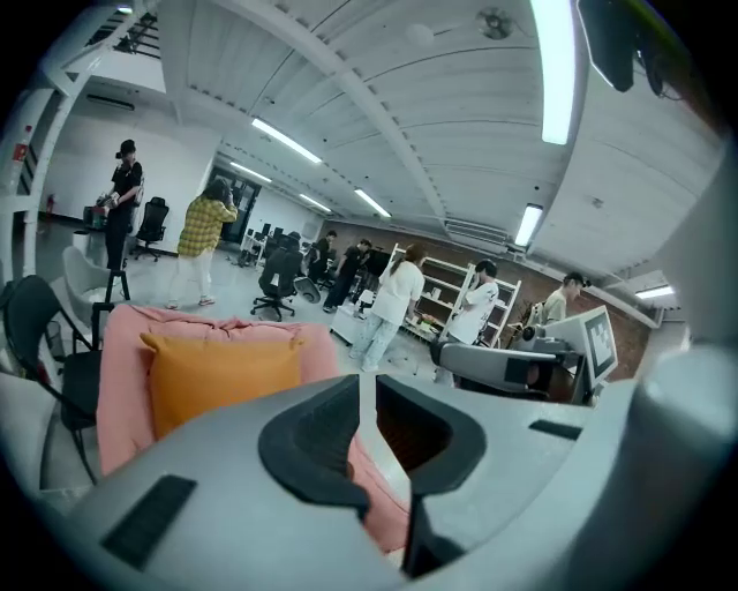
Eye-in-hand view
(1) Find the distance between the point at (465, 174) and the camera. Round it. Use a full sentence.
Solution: The range from the camera to the point at (465, 174) is 2.1 metres.
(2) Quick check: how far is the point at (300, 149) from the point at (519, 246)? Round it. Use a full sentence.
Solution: In the real scene, the point at (300, 149) and the point at (519, 246) are separated by 4.3 metres, point to point.
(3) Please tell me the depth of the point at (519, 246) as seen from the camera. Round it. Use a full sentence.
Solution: The range from the camera to the point at (519, 246) is 2.8 metres.
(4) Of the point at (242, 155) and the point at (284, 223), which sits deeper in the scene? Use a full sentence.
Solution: Of the point at (242, 155) and the point at (284, 223), the one with the larger depth is the point at (284, 223).
